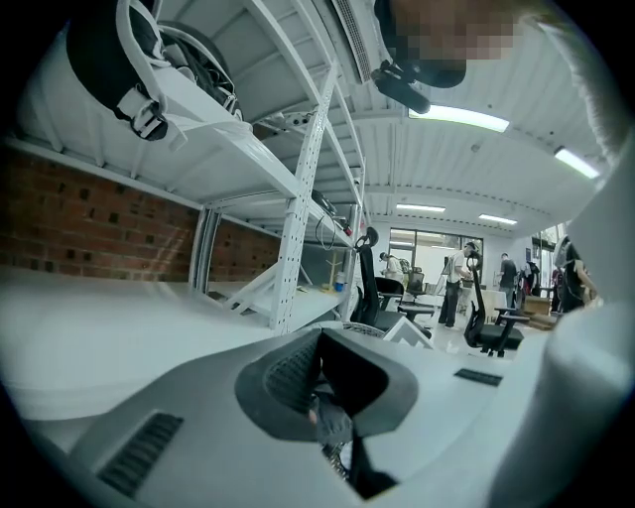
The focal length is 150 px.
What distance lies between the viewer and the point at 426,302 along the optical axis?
155.90 inches

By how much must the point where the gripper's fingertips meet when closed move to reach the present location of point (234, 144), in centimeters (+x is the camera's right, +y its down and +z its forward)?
(-14.8, -24.3, 9.1)

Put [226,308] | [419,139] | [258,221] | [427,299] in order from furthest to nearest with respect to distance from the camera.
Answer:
1. [427,299]
2. [419,139]
3. [258,221]
4. [226,308]

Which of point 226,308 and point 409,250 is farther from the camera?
point 409,250

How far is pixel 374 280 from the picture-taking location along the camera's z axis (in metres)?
0.958

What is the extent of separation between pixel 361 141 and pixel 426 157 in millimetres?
1176

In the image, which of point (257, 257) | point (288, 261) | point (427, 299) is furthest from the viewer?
point (427, 299)

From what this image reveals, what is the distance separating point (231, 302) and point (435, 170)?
3575mm

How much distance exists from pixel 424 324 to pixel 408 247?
2.926 meters

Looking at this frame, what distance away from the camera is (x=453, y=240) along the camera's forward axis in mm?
3861

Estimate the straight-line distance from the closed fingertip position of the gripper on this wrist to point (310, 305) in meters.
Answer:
0.650

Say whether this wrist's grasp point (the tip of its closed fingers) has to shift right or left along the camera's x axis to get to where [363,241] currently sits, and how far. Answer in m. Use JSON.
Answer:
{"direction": "right", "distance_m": 0.377}

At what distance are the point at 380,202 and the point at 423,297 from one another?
3.203 metres

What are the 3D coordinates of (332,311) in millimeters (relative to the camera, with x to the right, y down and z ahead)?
(147, 524, 1346)

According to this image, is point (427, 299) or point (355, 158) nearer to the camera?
point (355, 158)

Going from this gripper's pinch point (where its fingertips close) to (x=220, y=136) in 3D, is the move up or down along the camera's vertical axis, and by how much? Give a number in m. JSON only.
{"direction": "up", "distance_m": 0.246}

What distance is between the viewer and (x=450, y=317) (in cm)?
205.4

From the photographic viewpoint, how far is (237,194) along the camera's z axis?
0.465m

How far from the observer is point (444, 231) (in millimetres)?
3988

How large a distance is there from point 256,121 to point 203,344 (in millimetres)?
898

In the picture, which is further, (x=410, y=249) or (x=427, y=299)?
(x=410, y=249)

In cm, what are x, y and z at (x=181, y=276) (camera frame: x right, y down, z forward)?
(-71.6, 11.1, 62.3)

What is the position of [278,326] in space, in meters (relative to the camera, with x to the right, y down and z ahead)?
(-0.108, 0.200, 0.385)

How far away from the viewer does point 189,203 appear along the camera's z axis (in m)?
0.567

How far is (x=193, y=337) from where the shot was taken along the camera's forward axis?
24.3cm

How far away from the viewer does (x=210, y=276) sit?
79.5 centimetres

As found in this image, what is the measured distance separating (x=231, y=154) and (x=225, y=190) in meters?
0.262
